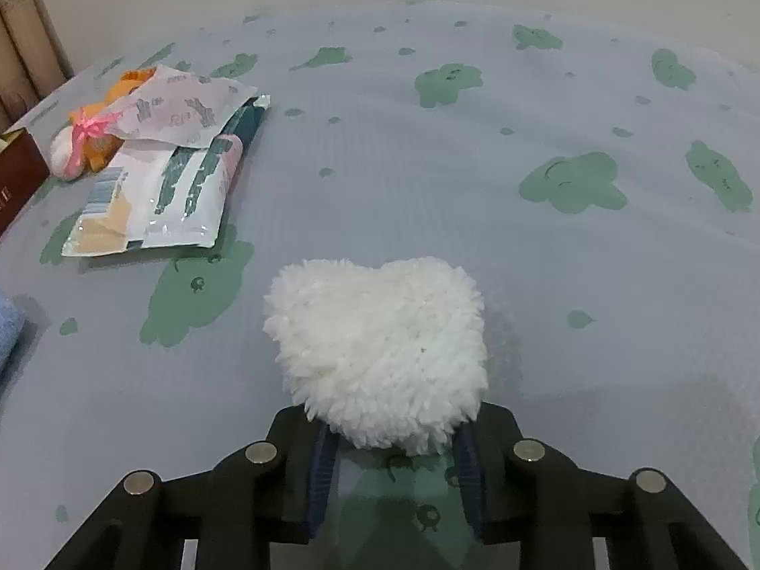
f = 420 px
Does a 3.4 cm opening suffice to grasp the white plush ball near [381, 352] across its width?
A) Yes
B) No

B) No

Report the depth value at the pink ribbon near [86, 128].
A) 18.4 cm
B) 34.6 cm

A) 18.4 cm

